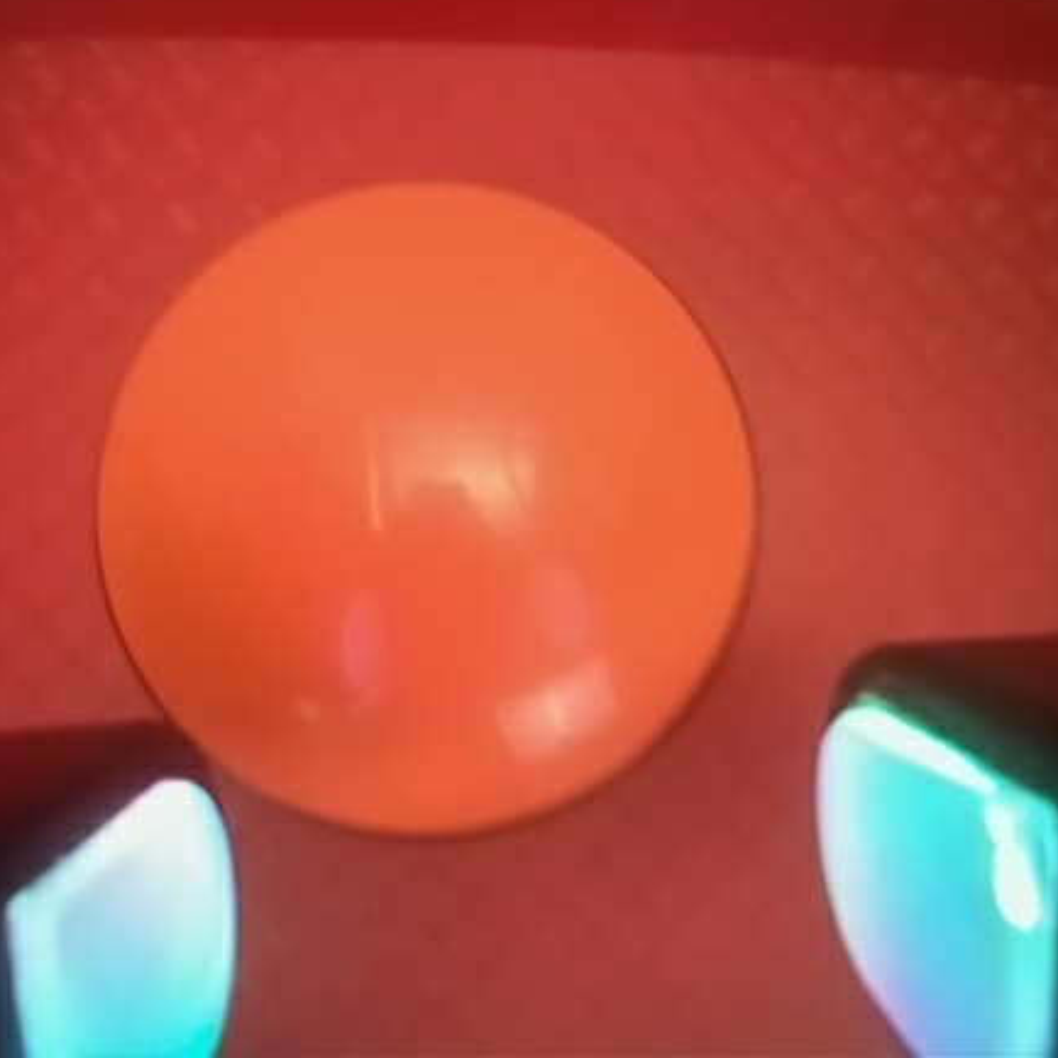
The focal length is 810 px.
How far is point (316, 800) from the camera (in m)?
0.082
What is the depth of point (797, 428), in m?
0.124
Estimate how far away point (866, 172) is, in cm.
12.9
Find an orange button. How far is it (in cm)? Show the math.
Pixel: (428, 494)
Edge pixels: (98, 509), (753, 509)
Size in the image = 753 - 98 = 655 px
True size ≈ 7.0 cm
Depth = focal length * true size / size in the image = 810 * 7.0 / 655 = 8.7 cm
